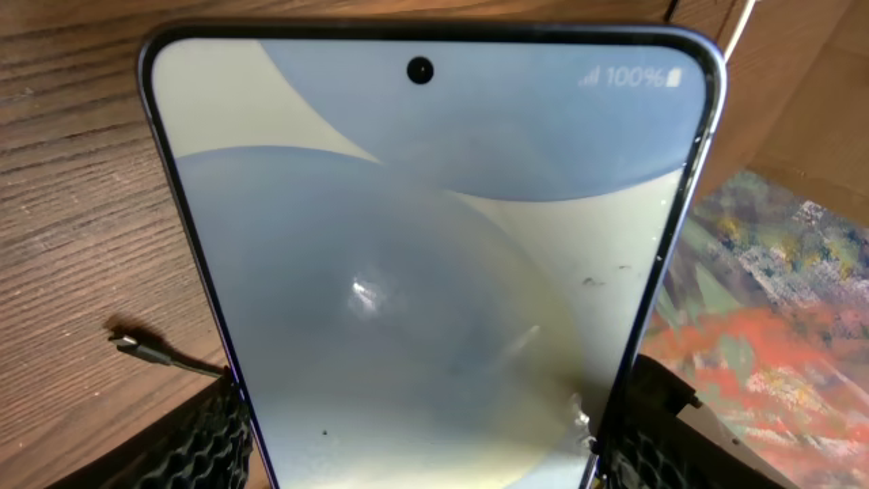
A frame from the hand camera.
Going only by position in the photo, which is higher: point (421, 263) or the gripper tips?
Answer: Point (421, 263)
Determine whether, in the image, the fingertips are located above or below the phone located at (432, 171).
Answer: Below
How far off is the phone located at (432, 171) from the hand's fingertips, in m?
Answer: About 0.05 metres
